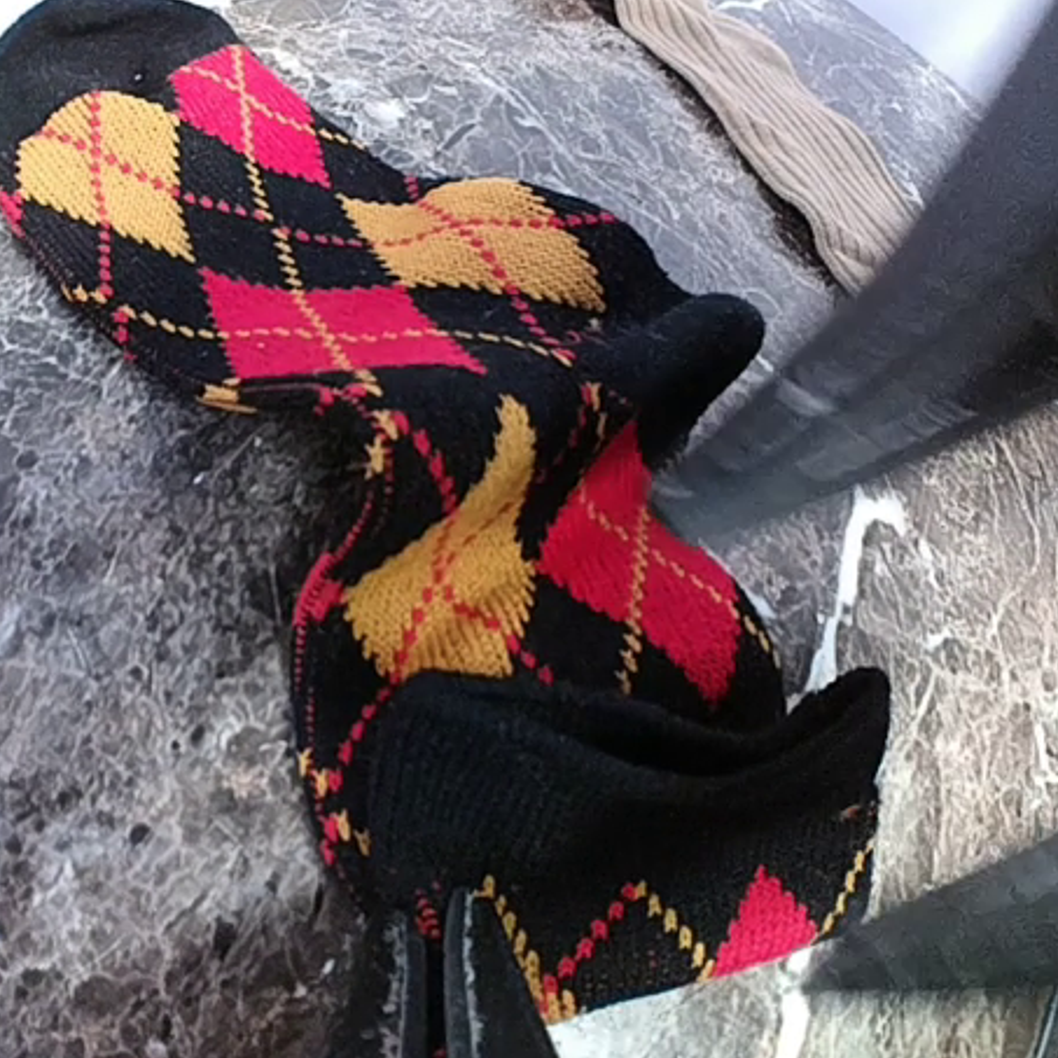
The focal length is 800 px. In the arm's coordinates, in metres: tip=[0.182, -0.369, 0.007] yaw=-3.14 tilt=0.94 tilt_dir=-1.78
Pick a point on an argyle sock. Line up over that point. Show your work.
Argyle sock: pixel (479, 332)
Where the gripper would land: (421, 934)
Offset right in the image ≈ 0.005 m
Offset up in the image ≈ 0.087 m
Image right, in the arm's axes = (cos(yaw), sin(yaw)) = (cos(-3.14), sin(-3.14)) = (-1.000, -0.002)
Image up, in the arm's axes = (-sin(yaw), cos(yaw)) = (0.002, -1.000)
Move = offset right × image right + offset up × image up = 0.005 × (-1.000, -0.002) + 0.087 × (0.002, -1.000) = (-0.005, -0.087) m
Target = tip + move = (0.182, -0.369) + (-0.005, -0.087) = (0.177, -0.456) m
Distance to move = √((-0.005)² + (-0.087)²) = 0.087 m
Lined up before moving (within 0.02 m)? 0.087 ≥ 0.02, so no
